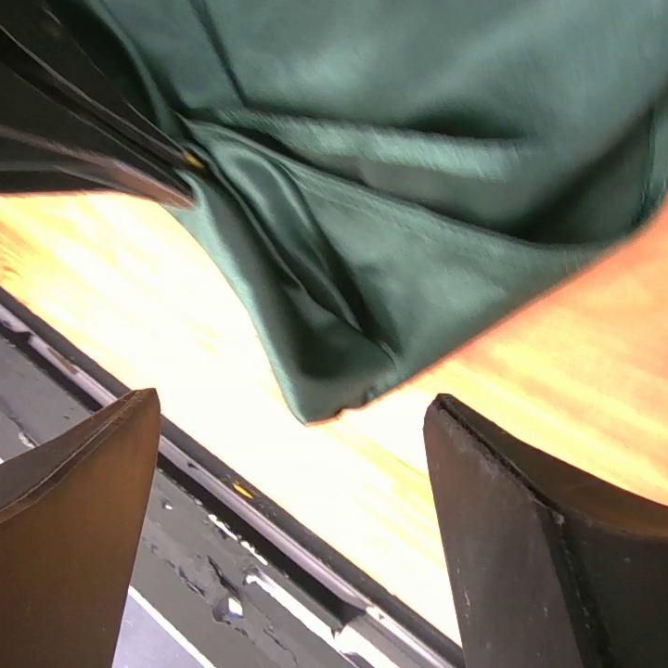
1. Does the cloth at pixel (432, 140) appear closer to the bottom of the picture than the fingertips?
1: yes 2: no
2
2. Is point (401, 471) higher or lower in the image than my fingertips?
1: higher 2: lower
2
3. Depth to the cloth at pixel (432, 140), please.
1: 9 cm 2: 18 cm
2
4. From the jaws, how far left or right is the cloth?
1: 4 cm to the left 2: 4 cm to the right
2
